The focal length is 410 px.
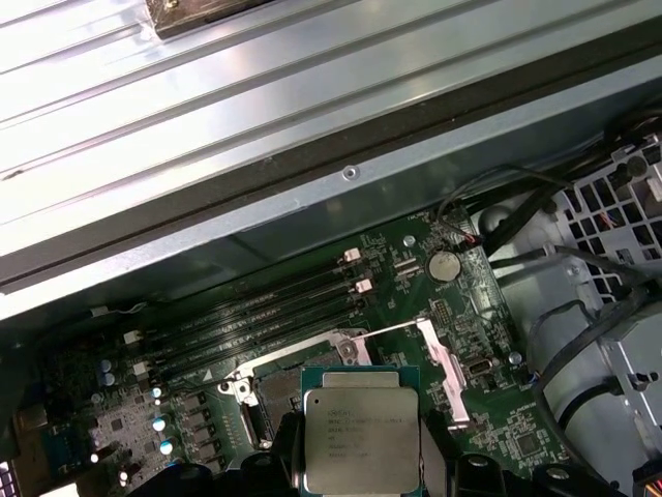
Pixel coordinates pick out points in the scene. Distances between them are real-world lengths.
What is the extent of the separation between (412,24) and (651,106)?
179mm

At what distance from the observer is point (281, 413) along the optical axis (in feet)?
0.853

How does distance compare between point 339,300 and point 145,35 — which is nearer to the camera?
point 339,300

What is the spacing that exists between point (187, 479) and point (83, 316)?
0.160 m

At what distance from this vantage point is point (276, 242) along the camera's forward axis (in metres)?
0.214

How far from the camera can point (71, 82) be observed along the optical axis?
0.316 meters

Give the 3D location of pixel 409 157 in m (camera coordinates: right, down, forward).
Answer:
(0.024, -0.030, 0.126)

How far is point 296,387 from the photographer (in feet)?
0.856

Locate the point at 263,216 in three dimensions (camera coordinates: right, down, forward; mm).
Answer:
(-20, -11, 124)

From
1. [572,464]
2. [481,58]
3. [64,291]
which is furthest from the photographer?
[481,58]

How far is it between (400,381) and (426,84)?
0.774 ft

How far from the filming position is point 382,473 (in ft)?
0.485

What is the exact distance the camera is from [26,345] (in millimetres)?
223

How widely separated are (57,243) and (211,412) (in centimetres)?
17.5

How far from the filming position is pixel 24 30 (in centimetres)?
32.3

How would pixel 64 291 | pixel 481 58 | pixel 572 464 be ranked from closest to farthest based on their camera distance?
pixel 64 291 → pixel 572 464 → pixel 481 58

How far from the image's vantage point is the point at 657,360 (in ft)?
0.596

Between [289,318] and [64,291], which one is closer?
[64,291]

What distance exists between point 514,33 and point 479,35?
2.7cm

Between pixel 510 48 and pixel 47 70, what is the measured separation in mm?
359

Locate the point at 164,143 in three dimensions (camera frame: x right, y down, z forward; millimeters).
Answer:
(-124, -84, 308)

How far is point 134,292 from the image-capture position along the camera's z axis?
0.731ft

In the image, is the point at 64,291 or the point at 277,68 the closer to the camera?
the point at 64,291
